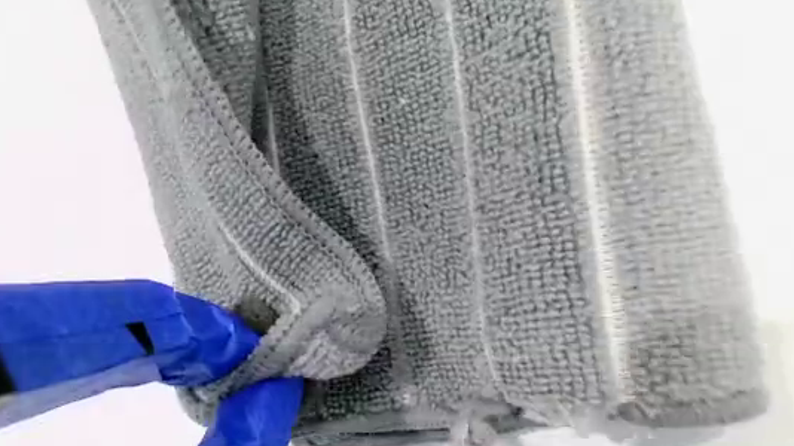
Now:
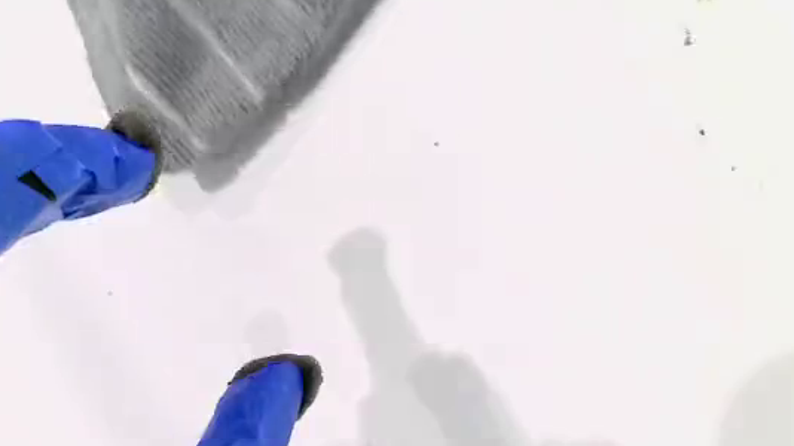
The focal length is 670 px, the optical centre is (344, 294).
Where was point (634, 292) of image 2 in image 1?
out of view
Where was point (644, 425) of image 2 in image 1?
out of view
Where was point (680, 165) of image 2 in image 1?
out of view
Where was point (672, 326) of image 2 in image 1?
out of view
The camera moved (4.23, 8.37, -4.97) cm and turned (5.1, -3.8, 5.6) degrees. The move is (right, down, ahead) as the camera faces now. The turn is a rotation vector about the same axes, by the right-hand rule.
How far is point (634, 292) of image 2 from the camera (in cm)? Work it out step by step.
Same point in image 1: out of view, so can't triangulate
Depth ≈ 16.5 cm
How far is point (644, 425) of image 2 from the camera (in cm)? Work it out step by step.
Same point in image 1: out of view, so can't triangulate
Depth ≈ 16.7 cm
